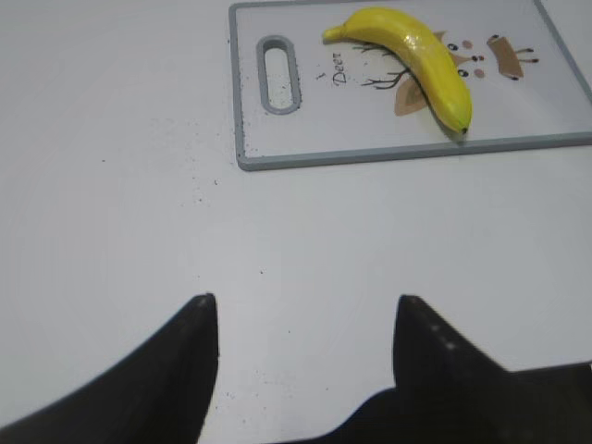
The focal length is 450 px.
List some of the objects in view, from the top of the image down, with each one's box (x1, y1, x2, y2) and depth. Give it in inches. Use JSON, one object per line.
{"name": "gray cutting board", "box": [229, 0, 592, 170], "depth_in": 17.8}
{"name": "yellow banana", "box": [323, 7, 472, 133], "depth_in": 17.2}

